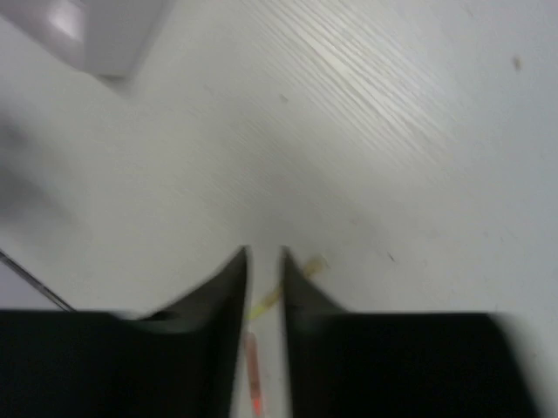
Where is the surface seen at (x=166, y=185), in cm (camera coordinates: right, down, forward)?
(-11.4, -2.9, 34.3)

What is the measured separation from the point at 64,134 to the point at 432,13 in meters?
0.36

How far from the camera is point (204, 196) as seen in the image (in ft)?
1.11

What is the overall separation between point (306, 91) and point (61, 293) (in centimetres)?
36.5

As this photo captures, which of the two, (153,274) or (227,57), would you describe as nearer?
(227,57)

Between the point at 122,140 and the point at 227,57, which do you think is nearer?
the point at 227,57

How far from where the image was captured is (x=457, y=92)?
0.912 feet

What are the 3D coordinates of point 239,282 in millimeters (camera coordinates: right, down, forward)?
(-15, 26, 132)

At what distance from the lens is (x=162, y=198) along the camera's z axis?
348mm

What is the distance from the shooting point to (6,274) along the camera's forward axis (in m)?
0.41

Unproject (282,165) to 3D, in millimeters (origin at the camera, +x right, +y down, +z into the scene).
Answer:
(3, -46, 318)

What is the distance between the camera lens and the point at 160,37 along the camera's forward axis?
0.30m

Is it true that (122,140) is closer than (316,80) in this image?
No

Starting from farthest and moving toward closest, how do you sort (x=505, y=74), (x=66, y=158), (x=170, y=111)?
(x=66, y=158) → (x=170, y=111) → (x=505, y=74)

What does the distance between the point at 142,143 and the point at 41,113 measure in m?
0.11

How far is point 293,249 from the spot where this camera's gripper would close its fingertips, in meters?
0.19

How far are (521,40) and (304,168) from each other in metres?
0.20

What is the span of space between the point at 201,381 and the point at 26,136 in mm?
393

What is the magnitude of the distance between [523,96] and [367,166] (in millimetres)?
133

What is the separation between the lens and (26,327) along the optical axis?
33mm

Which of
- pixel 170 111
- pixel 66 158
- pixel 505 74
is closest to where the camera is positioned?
pixel 505 74

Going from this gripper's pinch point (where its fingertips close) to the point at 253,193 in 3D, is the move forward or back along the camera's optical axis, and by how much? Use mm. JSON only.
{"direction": "forward", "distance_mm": 181}

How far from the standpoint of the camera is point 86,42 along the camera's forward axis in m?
0.31

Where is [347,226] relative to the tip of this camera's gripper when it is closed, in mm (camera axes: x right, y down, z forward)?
(71, -5, 176)

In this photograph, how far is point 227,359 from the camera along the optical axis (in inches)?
4.12

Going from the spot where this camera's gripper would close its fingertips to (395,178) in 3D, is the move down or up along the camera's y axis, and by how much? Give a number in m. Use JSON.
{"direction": "up", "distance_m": 0.048}

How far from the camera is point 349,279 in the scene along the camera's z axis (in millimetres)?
340
